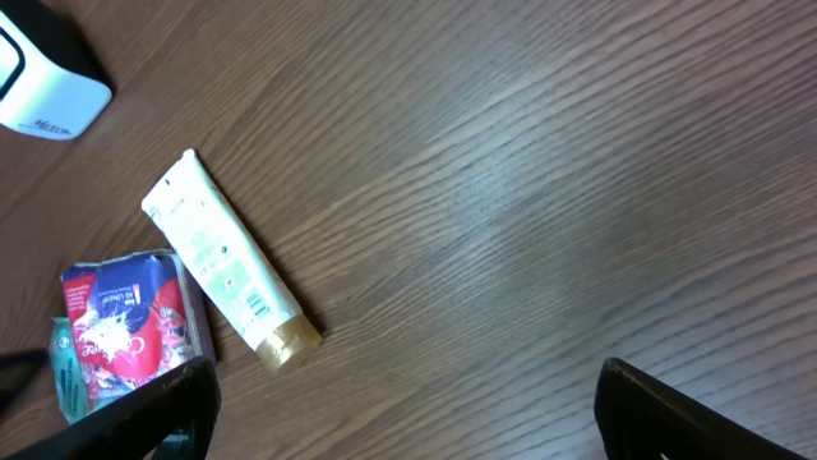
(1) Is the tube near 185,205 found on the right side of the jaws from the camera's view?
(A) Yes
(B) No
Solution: (B)
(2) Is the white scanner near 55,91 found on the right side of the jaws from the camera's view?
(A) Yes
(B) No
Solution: (B)
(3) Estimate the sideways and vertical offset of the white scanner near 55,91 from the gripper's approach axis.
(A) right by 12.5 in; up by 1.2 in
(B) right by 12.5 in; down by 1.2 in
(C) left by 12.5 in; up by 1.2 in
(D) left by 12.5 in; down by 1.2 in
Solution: (C)
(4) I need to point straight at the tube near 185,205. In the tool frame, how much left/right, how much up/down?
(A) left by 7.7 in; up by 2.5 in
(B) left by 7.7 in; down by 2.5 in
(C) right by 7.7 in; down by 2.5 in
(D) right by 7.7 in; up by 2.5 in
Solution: (B)
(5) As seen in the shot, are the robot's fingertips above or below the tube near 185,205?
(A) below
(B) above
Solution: (A)
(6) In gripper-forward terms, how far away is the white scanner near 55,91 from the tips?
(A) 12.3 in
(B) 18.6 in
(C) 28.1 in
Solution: (A)
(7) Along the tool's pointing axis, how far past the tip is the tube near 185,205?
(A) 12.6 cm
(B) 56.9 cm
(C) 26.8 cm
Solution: (C)
